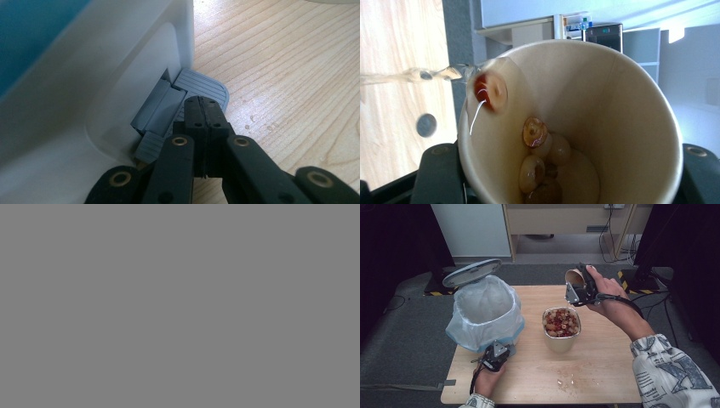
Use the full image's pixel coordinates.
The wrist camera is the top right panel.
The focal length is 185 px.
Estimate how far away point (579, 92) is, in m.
0.125
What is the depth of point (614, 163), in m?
0.106
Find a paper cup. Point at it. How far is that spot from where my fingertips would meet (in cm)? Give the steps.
Where the fingertips would meet: at (554, 112), depth ≈ 11.2 cm
Paper cup: at (581, 128), depth ≈ 14.6 cm
Ahead = object depth - fingertip depth = 14.6 - 11.2 = 3.4 cm
Right of the fingertips ≈ 2.4 cm
Down from the fingertips ≈ 1.4 cm
Straight-line distance = sqrt(ahead^2 + right^2 + down^2) = sqrt(3.4^2 + 2.4^2 + 1.4^2) = 4.4 cm
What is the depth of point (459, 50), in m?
1.361
